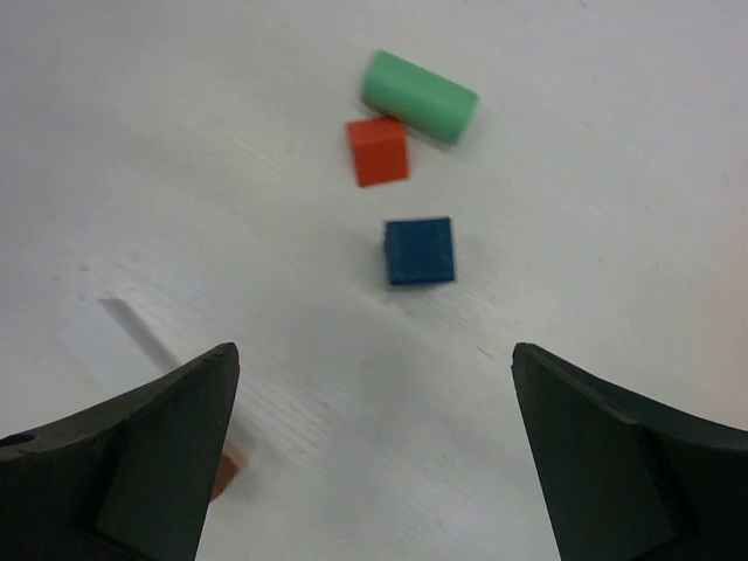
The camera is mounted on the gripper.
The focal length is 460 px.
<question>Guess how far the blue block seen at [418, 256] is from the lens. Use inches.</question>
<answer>7.7</answer>
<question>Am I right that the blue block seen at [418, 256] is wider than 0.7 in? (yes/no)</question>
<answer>Yes.</answer>
